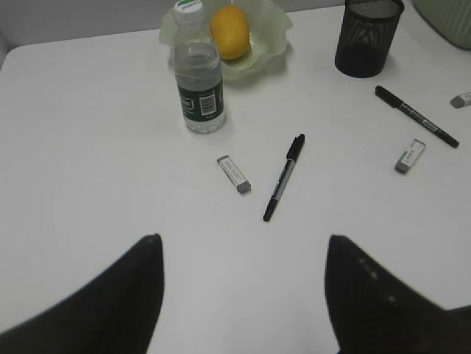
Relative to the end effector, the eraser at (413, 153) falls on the right.
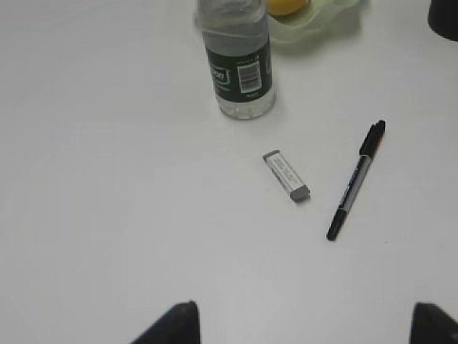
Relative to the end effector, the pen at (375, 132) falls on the right.
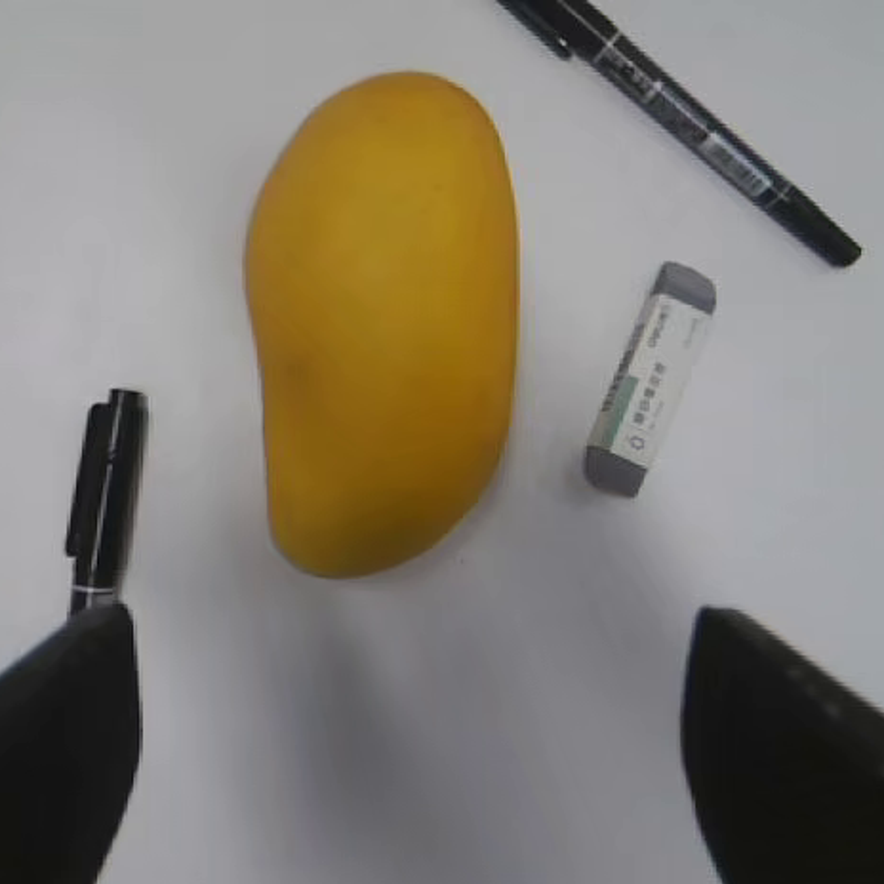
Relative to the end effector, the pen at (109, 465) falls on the left.
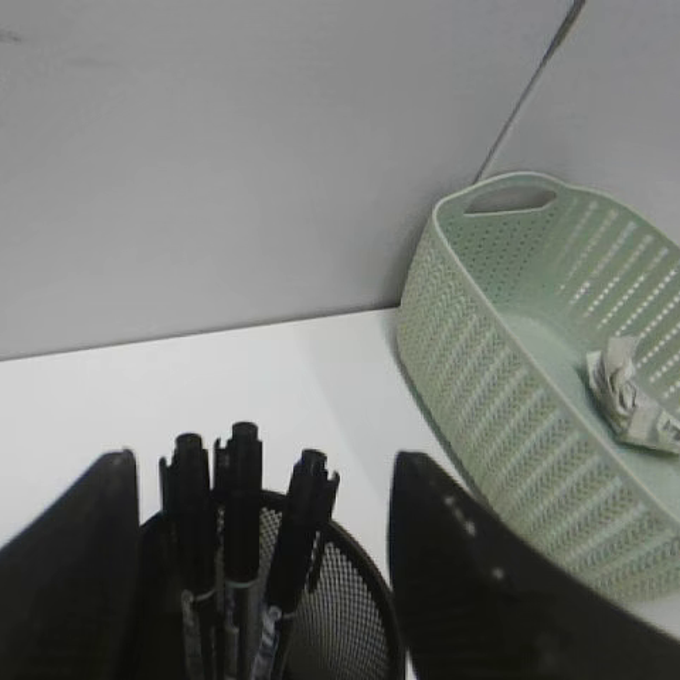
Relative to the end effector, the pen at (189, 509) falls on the left.
